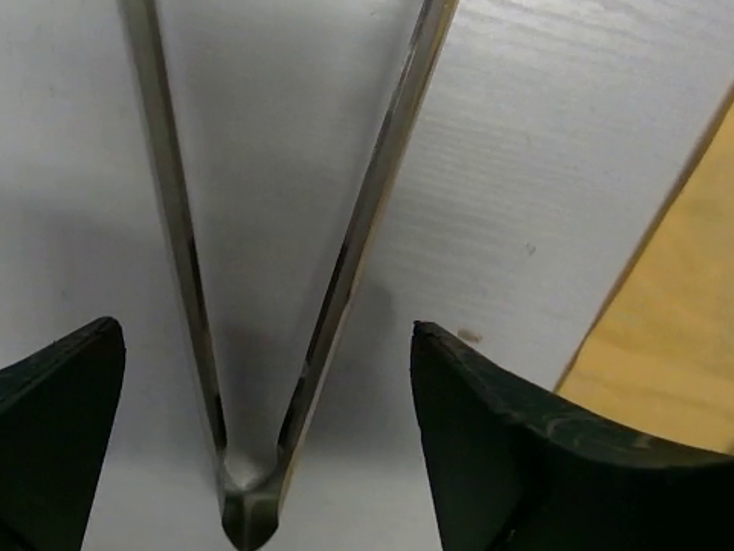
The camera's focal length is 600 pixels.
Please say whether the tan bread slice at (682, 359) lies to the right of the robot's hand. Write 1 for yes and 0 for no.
1

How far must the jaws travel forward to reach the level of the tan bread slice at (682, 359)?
Approx. 0.006m

